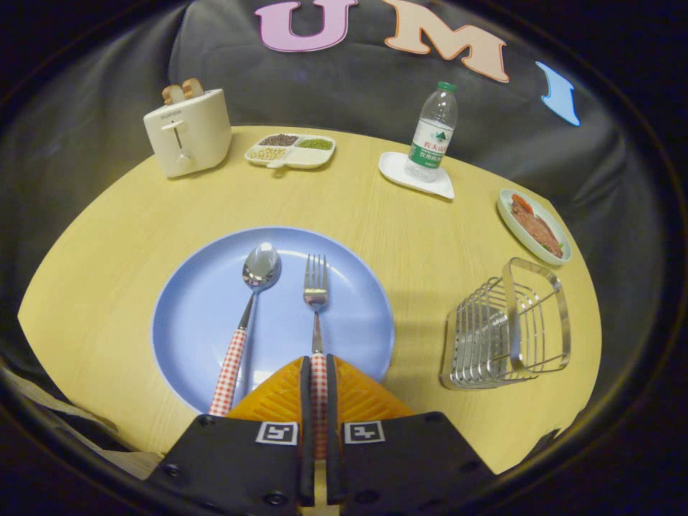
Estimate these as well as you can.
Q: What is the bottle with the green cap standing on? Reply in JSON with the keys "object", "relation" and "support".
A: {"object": "bottle", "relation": "on", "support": "small white dish"}
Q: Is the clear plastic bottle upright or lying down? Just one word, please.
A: Upright
Q: What's the distance between the round plate @ (201, 315) and point (128, 279)?
A: 147 mm
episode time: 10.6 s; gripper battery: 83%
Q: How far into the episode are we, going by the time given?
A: 10.6 s
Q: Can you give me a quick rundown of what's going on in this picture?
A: A gripper with orange fingers is at the handle of a fork over a blue plate on a light wooden table, and a spoon lies on the plate too. Around it are a toaster, a divided dish of small foods, a bottle, a dish of food and a metal wire basket. Behind the table is a dark covering with large colourful letters on it.
